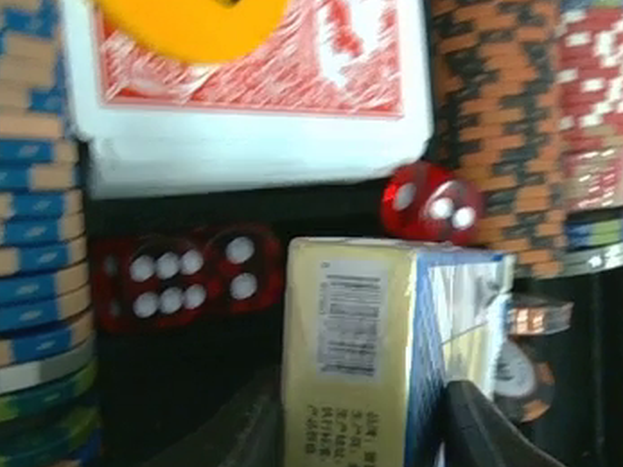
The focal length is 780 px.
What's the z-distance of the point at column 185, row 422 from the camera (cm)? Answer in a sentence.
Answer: In camera coordinates, the point at column 185, row 422 has a depth of 17.0 cm.
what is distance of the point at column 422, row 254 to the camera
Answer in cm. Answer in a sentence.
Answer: The range from the camera to the point at column 422, row 254 is 11.9 cm.
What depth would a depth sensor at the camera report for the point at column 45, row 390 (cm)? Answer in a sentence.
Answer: The camera sees the point at column 45, row 390 at a depth of 10.9 cm.
